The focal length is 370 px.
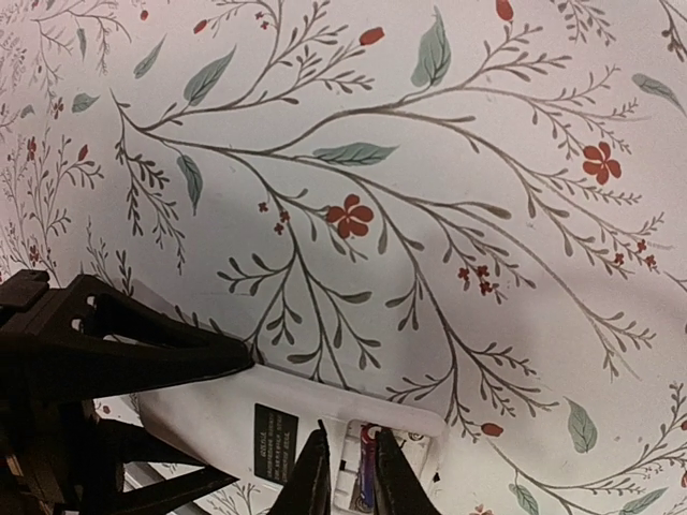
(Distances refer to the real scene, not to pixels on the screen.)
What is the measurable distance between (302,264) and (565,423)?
0.114m

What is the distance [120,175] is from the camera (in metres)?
0.158

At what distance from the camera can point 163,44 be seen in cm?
14.4

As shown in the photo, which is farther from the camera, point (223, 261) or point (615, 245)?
point (223, 261)

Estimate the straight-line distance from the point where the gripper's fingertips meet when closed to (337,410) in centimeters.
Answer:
2.3

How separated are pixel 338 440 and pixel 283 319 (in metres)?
0.049

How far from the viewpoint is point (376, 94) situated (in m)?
0.118

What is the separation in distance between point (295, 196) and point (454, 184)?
5.6 cm

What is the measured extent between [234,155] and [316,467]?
114 mm

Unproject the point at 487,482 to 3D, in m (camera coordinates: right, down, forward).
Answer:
(0.056, 0.089, 0.118)

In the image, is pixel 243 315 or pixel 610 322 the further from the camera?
pixel 243 315

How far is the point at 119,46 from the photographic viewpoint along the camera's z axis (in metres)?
0.154

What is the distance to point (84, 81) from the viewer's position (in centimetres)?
16.6

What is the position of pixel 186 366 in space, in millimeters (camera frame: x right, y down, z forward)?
(-53, 37, 110)

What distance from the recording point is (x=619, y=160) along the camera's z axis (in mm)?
95

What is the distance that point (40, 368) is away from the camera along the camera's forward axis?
7.6 cm

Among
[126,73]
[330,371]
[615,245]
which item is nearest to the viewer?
[615,245]

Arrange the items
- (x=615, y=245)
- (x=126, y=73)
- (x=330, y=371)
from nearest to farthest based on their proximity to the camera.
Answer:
(x=615, y=245)
(x=330, y=371)
(x=126, y=73)

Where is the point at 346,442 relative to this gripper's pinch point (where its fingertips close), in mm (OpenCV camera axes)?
(-1, 12, 21)

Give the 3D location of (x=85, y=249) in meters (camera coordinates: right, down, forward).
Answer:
(-0.147, -0.003, 0.172)

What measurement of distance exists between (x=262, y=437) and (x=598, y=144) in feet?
0.513

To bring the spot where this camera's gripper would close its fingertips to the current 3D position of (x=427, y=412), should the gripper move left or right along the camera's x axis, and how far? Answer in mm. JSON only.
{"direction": "right", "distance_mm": 28}

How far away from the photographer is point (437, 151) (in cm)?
11.4

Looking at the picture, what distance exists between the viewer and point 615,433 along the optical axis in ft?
0.331

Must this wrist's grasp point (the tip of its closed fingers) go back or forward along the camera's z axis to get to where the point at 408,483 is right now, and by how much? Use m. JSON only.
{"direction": "back", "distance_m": 0.028}

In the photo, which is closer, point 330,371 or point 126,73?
point 330,371

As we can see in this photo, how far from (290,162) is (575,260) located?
105 millimetres
